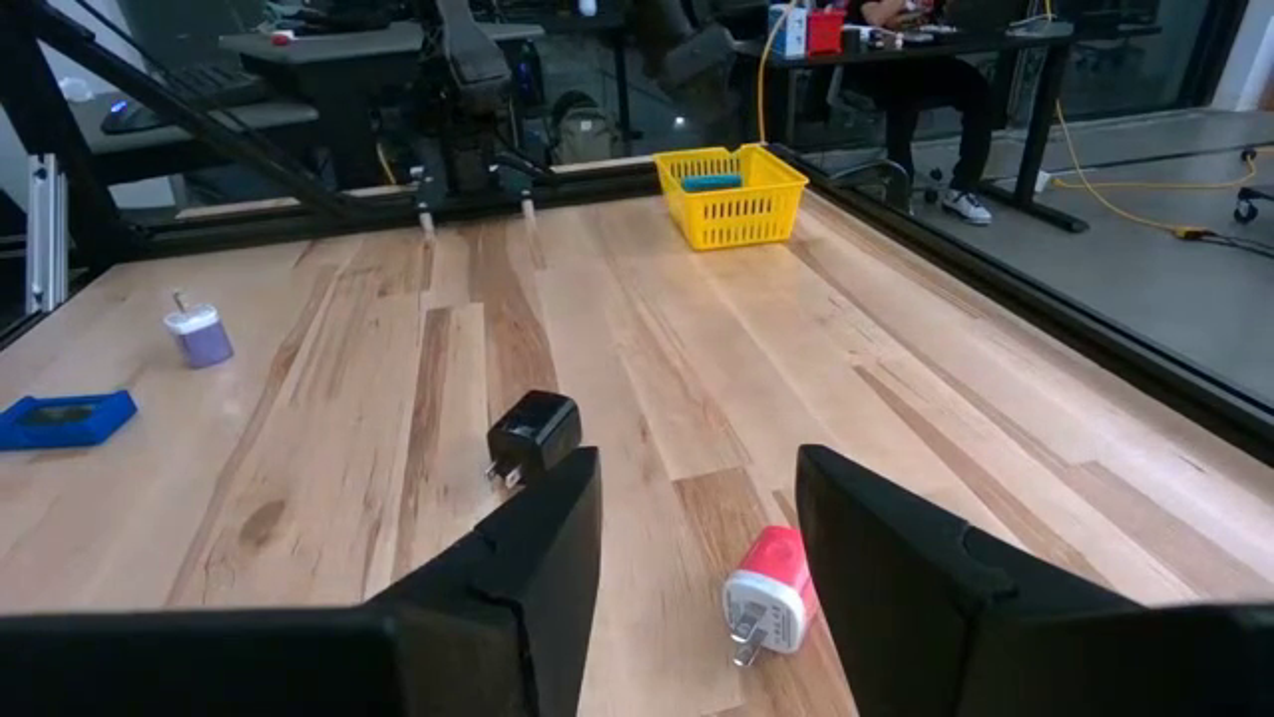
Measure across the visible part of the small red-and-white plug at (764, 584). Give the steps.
True size: about 3.8 cm
Opposite edges: (754, 544), (781, 652)
Size in the image = sqrt((781 - 754)^2 + (652 - 544)^2) = 111 px
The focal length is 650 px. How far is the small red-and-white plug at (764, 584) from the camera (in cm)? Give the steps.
Distance from the camera = focal length * true size / size in the image = 650 * 3.8 / 111 = 22.3 cm
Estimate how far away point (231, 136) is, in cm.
67.7
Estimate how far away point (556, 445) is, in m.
0.320
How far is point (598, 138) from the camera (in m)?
3.770
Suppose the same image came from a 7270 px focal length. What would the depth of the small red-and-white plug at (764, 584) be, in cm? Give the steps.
Distance from the camera = focal length * true size / size in the image = 7270 * 3.8 / 111 = 248.9 cm
